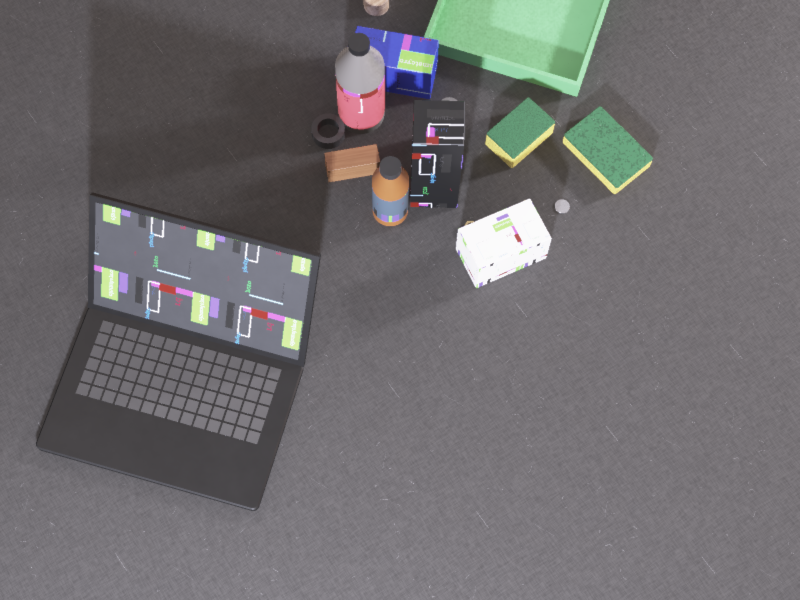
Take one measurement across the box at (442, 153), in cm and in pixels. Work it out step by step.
Real size ≈ 6.7 cm
Edges: (412, 153), (462, 154)
Size in the image = √((462 - 412)² + (154 - 153)²) = 50 px
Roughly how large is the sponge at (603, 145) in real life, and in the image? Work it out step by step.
Real size ≈ 11.7 cm
Edges: (580, 121), (634, 177)
Size in the image = √((634 - 580)² + (177 - 121)²) = 78 px
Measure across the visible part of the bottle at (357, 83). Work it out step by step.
Real size ≈ 6.6 cm
Edges: (336, 84), (383, 82)
Size in the image = √((383 - 336)² + (84 - 82)²) = 47 px
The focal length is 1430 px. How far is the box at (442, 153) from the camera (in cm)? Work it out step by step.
Distance = focal length · real size / size in the image = 1430 · 6.7 / 50 = 191.6 cm
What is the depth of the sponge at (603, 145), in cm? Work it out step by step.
Distance = focal length · real size / size in the image = 1430 · 11.7 / 78 = 214.5 cm
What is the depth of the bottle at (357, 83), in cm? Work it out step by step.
Distance = focal length · real size / size in the image = 1430 · 6.6 / 47 = 200.8 cm
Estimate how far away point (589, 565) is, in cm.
190.8
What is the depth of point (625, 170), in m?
2.086
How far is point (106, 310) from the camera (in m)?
2.013
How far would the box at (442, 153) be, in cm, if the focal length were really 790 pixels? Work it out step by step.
Distance = focal length · real size / size in the image = 790 · 6.7 / 50 = 105.9 cm
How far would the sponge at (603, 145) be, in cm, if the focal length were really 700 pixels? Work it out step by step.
Distance = focal length · real size / size in the image = 700 · 11.7 / 78 = 105.0 cm
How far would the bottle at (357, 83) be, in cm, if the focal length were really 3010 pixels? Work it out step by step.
Distance = focal length · real size / size in the image = 3010 · 6.6 / 47 = 422.7 cm
